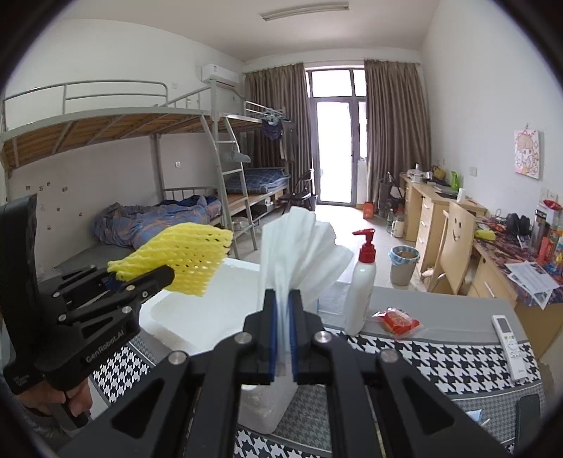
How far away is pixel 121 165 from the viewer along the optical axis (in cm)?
178.4

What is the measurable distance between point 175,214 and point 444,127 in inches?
131.37

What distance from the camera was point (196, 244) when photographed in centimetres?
18.0

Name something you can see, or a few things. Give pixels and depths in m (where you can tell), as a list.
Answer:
- black-and-white houndstooth cloth (429, 356): 0.279 m
- red packet (398, 322): 0.347 m
- yellow foam net sleeve (187, 261)
- white polystyrene box (183, 317): 0.264 m
- remote control (510, 347)

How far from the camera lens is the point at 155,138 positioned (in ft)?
6.957

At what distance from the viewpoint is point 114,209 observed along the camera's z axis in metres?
1.655

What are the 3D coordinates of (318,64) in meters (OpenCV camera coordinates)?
(0.663, -3.172, 2.911)

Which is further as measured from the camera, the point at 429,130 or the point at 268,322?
the point at 429,130

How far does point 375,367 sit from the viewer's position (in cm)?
6.6

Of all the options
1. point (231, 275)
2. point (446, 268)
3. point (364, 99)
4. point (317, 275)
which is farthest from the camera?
point (364, 99)

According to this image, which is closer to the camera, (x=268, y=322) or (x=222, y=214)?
(x=268, y=322)

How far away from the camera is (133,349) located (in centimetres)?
31.9

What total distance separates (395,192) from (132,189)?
344.2 centimetres

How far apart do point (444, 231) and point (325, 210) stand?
8.551ft

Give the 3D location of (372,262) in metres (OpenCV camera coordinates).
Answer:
(0.143, 0.035, 0.321)

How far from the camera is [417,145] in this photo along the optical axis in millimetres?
2812

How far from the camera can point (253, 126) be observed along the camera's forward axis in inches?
114.18

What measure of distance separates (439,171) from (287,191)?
258.9cm
